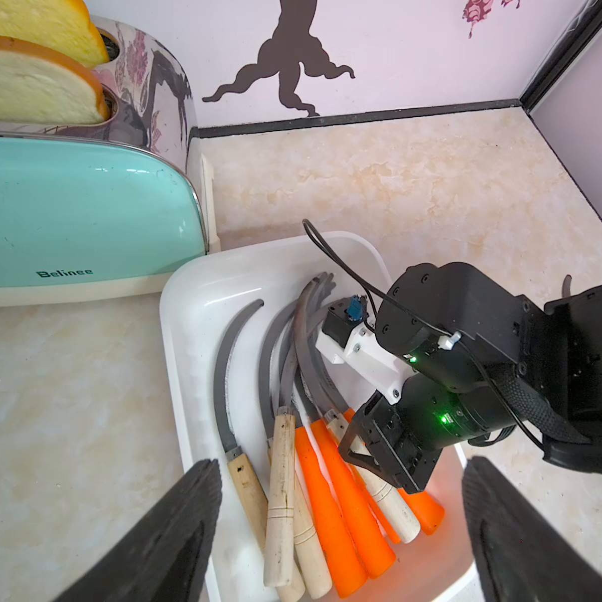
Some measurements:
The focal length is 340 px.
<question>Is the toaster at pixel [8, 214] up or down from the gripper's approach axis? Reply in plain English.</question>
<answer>For pointing at the toaster at pixel [8, 214], the required vertical shift in the end effector's frame is up.</answer>
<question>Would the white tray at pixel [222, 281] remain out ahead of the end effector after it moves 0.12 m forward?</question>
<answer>Yes.</answer>
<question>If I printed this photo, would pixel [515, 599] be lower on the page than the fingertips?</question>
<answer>Yes.</answer>
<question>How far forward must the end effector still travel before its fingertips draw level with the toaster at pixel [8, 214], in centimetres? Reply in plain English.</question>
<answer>Moving straight along its axis, the tool tip reaches the level of the toaster at pixel [8, 214] after 17.9 cm.</answer>
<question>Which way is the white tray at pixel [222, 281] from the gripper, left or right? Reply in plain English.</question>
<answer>To grasp the white tray at pixel [222, 281], the jaws have to slide left.</answer>
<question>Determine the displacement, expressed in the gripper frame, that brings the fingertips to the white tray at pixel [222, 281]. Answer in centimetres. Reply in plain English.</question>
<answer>Using the gripper's own axes, the move from the fingertips to the white tray at pixel [222, 281] is 13.0 cm left, 7.7 cm down and 28.0 cm forward.</answer>
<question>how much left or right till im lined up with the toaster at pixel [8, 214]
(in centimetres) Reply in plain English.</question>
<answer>The off-center distance of the toaster at pixel [8, 214] from the gripper centerline is 24.0 cm left.</answer>
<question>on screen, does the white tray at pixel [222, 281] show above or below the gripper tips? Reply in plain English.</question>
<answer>The white tray at pixel [222, 281] appears above the gripper tips in the image.</answer>
